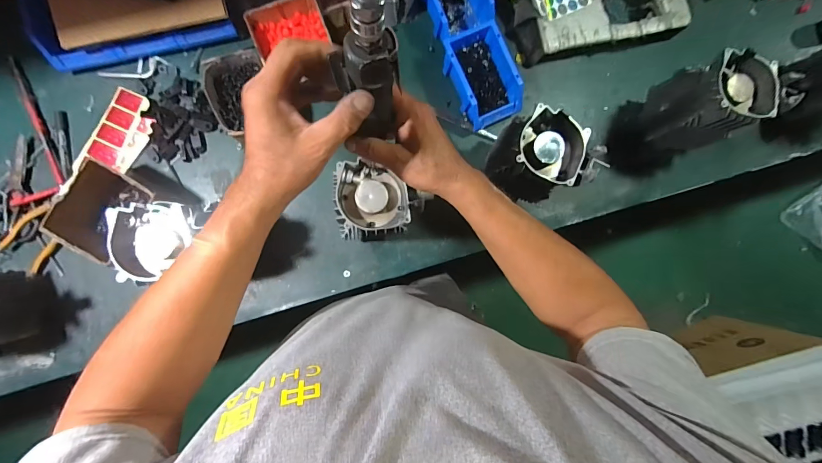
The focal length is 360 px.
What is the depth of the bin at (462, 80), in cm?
74.1
